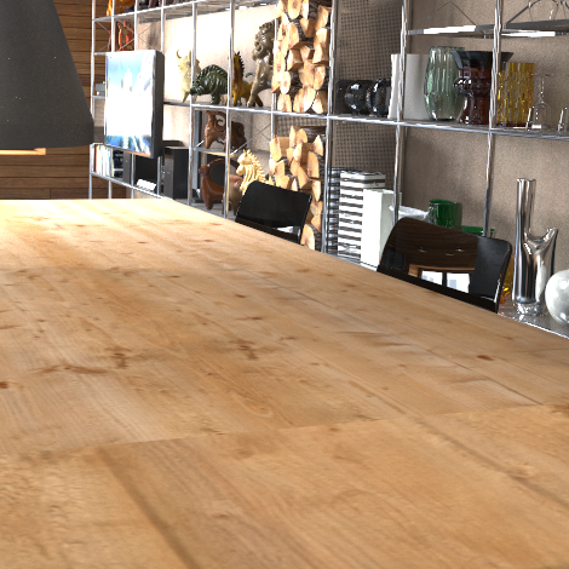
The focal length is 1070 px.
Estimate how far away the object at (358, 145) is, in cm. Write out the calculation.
Opposite edges: (333, 146), (391, 144)
Actual span ≈ 24.3 cm
Apparent span = sqrt((391 - 333)^2 + (146 - 144)^2) = 58 px
Depth = focal length * actual span / apparent span = 1070 * 24.3 / 58 = 448.3 cm
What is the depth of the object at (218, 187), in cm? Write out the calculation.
Opposite edges: (215, 158), (234, 214)
Actual span ≈ 32.7 cm
Apparent span = sqrt((234 - 215)^2 + (214 - 158)^2) = 59 px
Depth = focal length * actual span / apparent span = 1070 * 32.7 / 59 = 593.0 cm
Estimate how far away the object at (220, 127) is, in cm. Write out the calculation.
Opposite edges: (204, 131), (244, 131)
Actual span ≈ 22.2 cm
Apparent span = 244 - 204 = 40 px
Depth = focal length * actual span / apparent span = 1070 * 22.2 / 40 = 593.9 cm
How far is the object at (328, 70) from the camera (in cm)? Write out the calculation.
Opposite edges: (304, 81), (375, 79)
Actual span ≈ 29.9 cm
Apparent span = sqrt((375 - 304)^2 + (81 - 79)^2) = 71 px
Depth = focal length * actual span / apparent span = 1070 * 29.9 / 71 = 450.6 cm
